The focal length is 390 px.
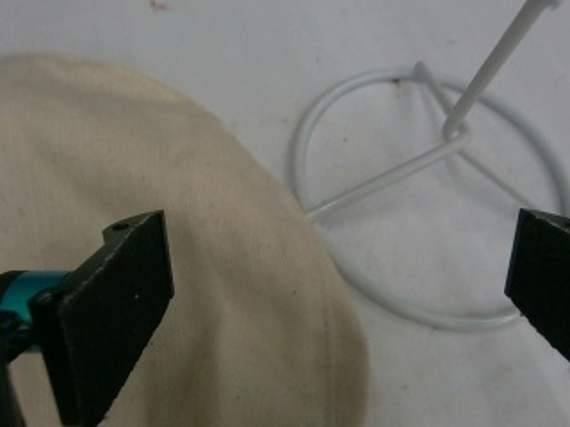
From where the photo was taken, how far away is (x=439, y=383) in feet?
0.452

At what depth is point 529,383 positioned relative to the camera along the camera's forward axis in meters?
0.141

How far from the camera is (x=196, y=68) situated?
195 mm

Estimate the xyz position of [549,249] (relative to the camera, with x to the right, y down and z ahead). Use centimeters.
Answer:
(5.8, 0.8, 8.2)

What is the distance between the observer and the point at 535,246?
0.086m

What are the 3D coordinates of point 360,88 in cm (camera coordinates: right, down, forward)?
(4.0, -6.6, 20.2)

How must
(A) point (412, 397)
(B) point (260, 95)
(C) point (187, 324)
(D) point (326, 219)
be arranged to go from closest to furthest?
(C) point (187, 324) < (A) point (412, 397) < (D) point (326, 219) < (B) point (260, 95)

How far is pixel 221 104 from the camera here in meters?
0.187

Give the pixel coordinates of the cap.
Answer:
(97, 205)

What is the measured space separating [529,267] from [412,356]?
6.8 cm

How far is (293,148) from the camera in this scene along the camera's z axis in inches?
7.05

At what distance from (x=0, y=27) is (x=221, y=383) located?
8.01 inches

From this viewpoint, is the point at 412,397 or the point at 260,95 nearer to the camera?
the point at 412,397

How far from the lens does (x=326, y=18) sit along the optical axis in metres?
0.225

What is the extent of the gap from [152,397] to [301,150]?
11.4cm

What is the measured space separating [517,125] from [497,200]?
5.2cm

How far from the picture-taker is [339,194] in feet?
0.547

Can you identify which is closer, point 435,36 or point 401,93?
point 401,93
